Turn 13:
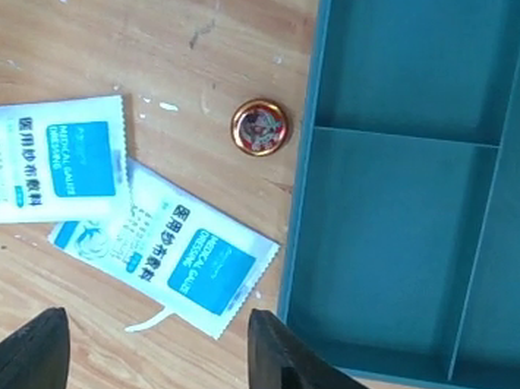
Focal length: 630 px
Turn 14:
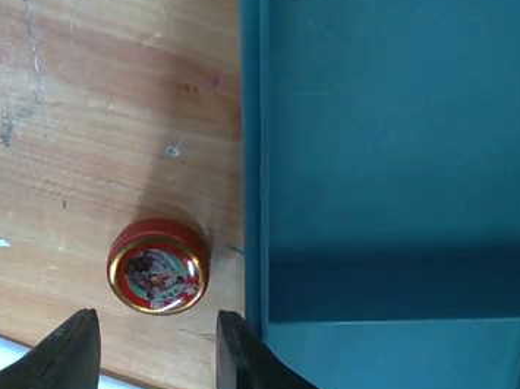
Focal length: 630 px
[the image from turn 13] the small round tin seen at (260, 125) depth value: 28 cm
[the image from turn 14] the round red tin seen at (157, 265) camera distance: 16 cm
